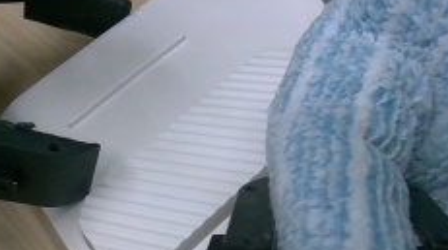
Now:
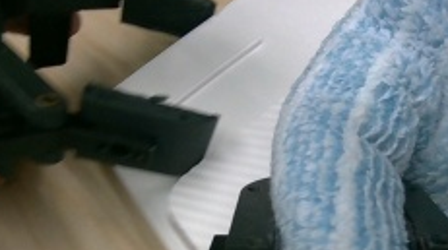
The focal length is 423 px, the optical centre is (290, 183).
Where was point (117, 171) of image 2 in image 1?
hidden
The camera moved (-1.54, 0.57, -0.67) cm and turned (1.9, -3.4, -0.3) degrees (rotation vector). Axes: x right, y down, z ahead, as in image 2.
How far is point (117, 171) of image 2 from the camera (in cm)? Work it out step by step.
In image 1: hidden, so can't triangulate
Estimated depth ≈ 17.3 cm
